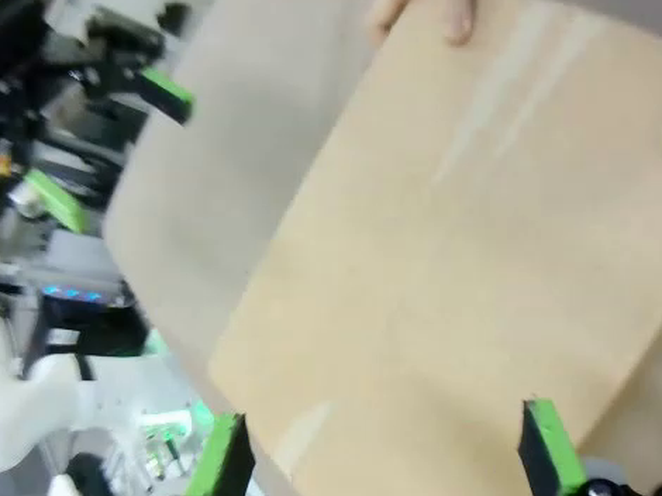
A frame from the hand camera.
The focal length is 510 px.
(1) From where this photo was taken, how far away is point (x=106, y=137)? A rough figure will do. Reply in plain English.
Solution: Along the camera's viewing axis, point (x=106, y=137) is 2.14 metres out.
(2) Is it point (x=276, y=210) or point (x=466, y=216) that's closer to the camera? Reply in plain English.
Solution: In the depth comparison of point (x=276, y=210) and point (x=466, y=216), the closer one is point (x=466, y=216).
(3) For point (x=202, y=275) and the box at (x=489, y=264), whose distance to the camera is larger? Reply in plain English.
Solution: Between point (x=202, y=275) and the box at (x=489, y=264), the object deeper in the scene is point (x=202, y=275).
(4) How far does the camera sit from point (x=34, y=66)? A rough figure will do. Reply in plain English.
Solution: In this image, the depth of point (x=34, y=66) is roughly 0.25 metres.
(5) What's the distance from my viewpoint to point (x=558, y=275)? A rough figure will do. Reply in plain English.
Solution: Point (x=558, y=275) sits 0.24 metres from the camera.
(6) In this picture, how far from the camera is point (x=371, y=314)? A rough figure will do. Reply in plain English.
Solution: Measured from the camera, point (x=371, y=314) is 0.31 metres away.
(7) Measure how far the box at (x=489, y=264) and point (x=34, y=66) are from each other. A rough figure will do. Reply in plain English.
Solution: The actual distance between the box at (x=489, y=264) and point (x=34, y=66) is close to 0.29 metres.
